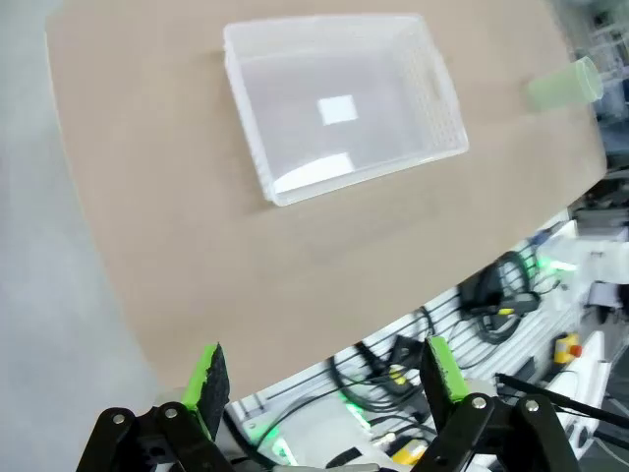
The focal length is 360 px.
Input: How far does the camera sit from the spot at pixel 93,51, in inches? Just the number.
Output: 13.5
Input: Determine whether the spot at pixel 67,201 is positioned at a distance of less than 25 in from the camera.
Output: no
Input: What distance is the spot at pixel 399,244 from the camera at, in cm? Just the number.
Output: 49.7
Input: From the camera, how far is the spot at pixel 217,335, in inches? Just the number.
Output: 16.3
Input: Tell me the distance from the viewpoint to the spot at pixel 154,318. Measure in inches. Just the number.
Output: 15.3
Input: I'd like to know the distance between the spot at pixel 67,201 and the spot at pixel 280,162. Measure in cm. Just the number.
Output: 85.8
